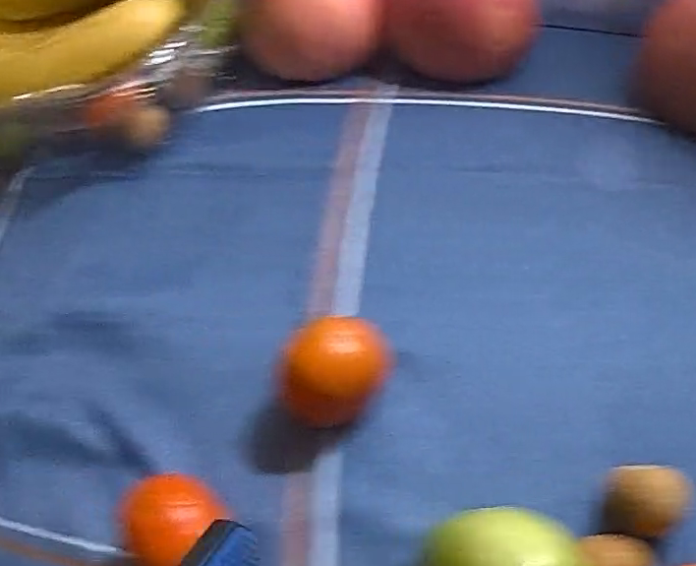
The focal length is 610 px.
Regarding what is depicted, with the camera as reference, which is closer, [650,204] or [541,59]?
[650,204]

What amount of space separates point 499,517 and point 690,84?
0.731ft

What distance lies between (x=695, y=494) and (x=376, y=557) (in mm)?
110

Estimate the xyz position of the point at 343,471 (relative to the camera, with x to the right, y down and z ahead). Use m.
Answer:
(-0.003, 0.062, 0.196)

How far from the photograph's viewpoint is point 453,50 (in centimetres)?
28.3

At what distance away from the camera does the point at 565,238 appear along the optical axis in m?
0.236

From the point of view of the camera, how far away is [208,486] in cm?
19.9

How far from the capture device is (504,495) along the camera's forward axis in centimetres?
18.2

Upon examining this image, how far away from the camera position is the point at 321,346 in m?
0.187

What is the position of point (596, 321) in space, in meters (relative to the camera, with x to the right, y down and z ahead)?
(0.093, 0.014, 0.212)

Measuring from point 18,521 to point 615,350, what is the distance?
24.0 cm

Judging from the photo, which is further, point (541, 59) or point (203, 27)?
point (541, 59)

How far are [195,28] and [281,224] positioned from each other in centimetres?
11.0

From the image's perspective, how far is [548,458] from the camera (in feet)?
0.614

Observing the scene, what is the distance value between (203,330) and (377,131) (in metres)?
0.124

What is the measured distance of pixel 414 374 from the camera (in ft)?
0.695

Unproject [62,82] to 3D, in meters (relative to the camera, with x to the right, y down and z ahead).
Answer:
(-0.146, -0.099, 0.264)

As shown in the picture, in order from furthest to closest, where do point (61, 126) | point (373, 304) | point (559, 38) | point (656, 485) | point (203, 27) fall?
point (559, 38) > point (61, 126) > point (203, 27) > point (373, 304) > point (656, 485)

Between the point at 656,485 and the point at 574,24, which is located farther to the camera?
the point at 574,24

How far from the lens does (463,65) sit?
0.287m

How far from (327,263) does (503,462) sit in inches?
4.12

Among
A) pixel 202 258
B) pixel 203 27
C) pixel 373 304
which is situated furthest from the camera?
pixel 203 27

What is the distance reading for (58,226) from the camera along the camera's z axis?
11.08 inches
